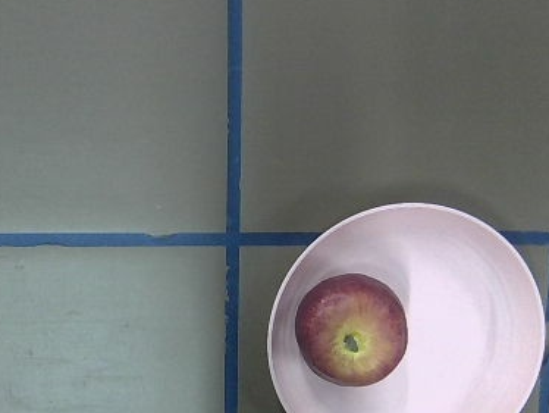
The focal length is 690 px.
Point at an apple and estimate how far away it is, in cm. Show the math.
Position in the image: (351, 335)
Endpoints: (295, 329), (407, 329)
Size in pixels = 407 - 295 = 112 px
Real size ≈ 7.1 cm
Depth = focal length * real size / size in pixels = 690 * 7.1 / 112 = 43.7 cm
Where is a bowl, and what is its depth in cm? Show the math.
Position in the image: (466, 375)
Endpoints: (282, 404), (529, 269)
Size in pixels = sqrt((529 - 282)^2 + (404 - 269)^2) = 281 px
Real size ≈ 19.6 cm
Depth = focal length * real size / size in pixels = 690 * 19.6 / 281 = 48.1 cm
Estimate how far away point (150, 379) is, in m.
0.51
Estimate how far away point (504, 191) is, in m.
0.49
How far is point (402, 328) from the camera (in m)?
0.44
